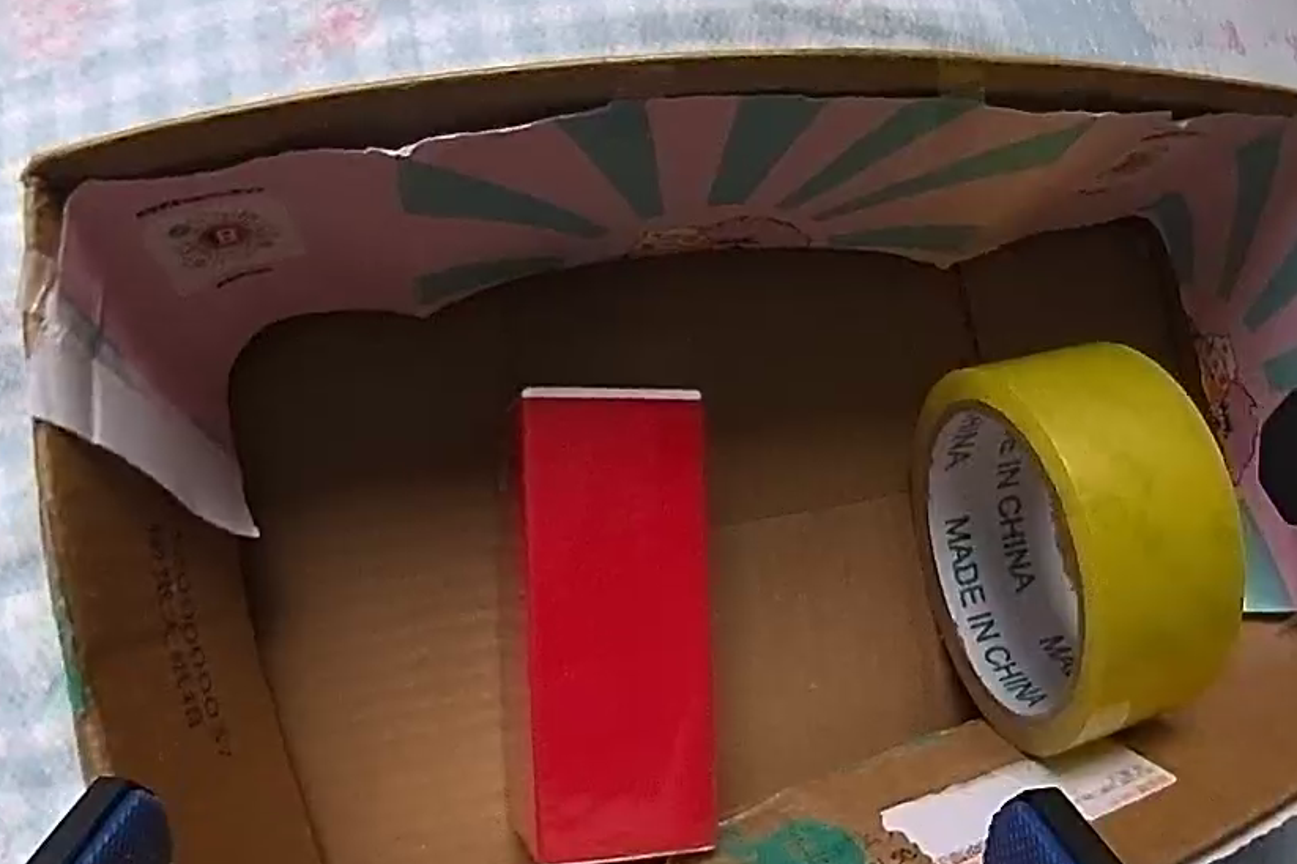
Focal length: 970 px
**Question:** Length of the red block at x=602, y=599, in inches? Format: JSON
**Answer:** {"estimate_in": 4.1}

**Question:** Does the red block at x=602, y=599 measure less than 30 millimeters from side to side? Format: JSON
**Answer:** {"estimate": false}

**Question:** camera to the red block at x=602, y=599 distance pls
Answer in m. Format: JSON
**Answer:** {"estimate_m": 0.207}

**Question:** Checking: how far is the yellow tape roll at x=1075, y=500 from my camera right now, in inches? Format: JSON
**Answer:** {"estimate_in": 7.0}

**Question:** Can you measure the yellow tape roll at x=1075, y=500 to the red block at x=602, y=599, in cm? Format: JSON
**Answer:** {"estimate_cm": 10.2}

